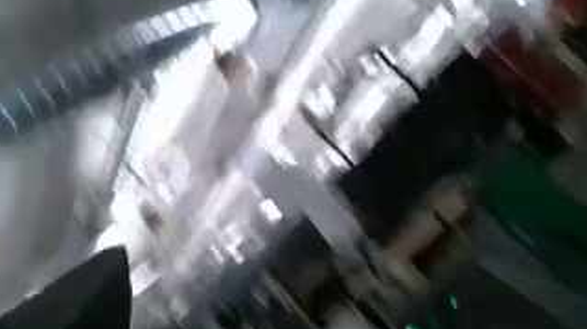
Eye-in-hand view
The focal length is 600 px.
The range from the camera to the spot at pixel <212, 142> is 3.79 m.
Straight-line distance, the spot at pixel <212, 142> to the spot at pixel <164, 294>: 1.17 m.
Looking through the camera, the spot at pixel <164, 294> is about 4.11 m away.
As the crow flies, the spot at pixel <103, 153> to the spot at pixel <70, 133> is 0.29 m.
